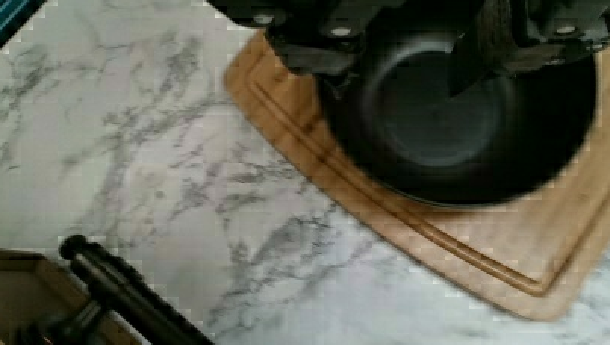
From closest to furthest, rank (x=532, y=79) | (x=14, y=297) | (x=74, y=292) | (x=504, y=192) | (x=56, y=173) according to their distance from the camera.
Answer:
(x=504, y=192) < (x=14, y=297) < (x=532, y=79) < (x=74, y=292) < (x=56, y=173)

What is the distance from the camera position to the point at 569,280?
0.31 m

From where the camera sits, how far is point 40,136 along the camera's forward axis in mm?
394

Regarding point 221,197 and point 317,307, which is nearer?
point 317,307

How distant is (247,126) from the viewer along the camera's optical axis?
0.38m

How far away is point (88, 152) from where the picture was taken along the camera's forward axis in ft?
1.27

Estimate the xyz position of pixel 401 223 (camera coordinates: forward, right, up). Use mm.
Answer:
(329, 68, -36)

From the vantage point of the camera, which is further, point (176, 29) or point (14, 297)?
point (176, 29)

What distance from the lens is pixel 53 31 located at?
1.366ft

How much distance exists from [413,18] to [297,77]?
0.10m

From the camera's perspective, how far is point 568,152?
0.886 feet

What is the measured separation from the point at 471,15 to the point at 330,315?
9.42 inches

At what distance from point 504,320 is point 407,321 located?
0.219 feet

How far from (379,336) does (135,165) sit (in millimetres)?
229

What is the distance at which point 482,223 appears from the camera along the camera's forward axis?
0.32 metres

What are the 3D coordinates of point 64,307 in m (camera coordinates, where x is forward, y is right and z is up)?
(0.330, -0.168, -0.094)

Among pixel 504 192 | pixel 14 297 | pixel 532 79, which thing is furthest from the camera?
pixel 532 79

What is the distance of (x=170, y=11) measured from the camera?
1.336 ft

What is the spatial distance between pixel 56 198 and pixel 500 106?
351 millimetres

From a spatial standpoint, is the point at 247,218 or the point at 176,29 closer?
the point at 247,218

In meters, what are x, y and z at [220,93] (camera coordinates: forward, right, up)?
(0.385, -0.070, 0.065)

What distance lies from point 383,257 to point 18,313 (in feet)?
0.78

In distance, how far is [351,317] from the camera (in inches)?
13.17
